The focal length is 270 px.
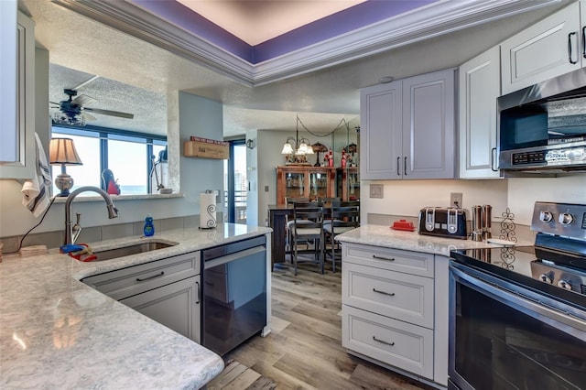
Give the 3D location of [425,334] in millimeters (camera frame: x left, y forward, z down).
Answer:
(-817, 1665, 862)

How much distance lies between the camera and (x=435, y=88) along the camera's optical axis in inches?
81.0

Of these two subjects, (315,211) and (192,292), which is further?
(315,211)

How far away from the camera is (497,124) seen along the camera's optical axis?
1.62 metres

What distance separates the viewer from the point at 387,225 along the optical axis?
2.48 metres

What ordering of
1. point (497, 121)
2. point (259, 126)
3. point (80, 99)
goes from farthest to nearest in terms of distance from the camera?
1. point (259, 126)
2. point (80, 99)
3. point (497, 121)

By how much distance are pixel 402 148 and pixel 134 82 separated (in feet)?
7.68

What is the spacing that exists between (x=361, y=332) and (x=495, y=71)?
192cm

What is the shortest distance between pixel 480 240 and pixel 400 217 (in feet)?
2.25

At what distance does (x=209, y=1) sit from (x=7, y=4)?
1.65 metres

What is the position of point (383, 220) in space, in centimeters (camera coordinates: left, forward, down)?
(-85, 254, 24)

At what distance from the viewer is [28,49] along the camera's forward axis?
129 centimetres

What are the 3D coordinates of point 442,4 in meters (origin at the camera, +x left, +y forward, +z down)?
(-0.81, 1.46, -1.03)

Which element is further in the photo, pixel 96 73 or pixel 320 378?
pixel 96 73

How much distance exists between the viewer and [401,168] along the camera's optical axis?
2.21 m

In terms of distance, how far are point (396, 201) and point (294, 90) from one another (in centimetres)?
140

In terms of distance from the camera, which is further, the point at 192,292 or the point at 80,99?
the point at 80,99

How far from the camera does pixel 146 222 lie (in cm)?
204

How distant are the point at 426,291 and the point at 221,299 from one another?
52.4 inches

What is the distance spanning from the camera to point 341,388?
168cm

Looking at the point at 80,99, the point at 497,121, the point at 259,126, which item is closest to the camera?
the point at 497,121

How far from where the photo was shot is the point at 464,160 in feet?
6.28

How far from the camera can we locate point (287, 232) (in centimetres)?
445
